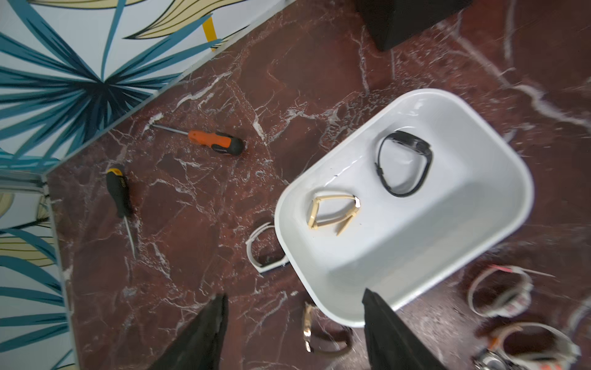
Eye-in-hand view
> If the camera image is displayed rotated a half-turn, which side, left or right, would the black watch at 412,142 be on relative to the tan-strap watch at 315,212?
(A) right
(B) left
(B)
> Is the tan-strap watch at 315,212 the wrong answer to 'which is more to the left in this image, the tan-strap watch at 315,212 or the black watch at 412,142?'
(A) yes
(B) no
(B)
